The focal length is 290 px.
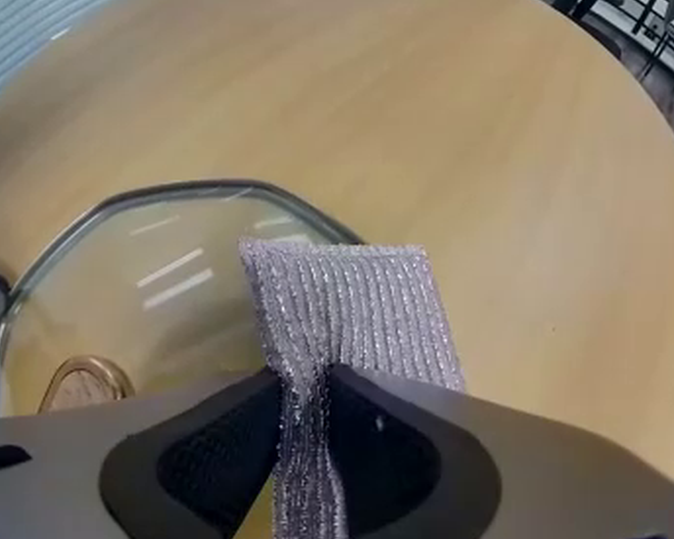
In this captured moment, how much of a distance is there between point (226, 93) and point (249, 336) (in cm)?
20.8

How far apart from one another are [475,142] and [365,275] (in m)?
0.154

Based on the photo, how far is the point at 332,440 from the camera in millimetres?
106

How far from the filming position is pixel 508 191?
188mm

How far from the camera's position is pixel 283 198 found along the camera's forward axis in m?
0.177

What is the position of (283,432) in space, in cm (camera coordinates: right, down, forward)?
(-1.9, 6.2, 10.5)

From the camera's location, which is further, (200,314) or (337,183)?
(337,183)

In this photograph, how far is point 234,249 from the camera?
0.559 ft

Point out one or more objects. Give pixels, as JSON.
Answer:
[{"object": "soft mesh scourer", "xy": [353, 304]}]

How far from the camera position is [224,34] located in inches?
10.15

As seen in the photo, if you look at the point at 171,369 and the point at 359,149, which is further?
the point at 359,149

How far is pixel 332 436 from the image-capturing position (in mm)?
106

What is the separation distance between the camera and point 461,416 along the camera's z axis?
0.242 feet

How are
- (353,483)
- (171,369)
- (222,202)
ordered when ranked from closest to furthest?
(353,483), (171,369), (222,202)

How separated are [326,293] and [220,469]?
0.073 meters

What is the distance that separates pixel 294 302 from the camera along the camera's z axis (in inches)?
4.64

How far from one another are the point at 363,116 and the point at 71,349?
0.264 meters

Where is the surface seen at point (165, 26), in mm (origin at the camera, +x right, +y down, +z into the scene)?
(-228, -325, 276)
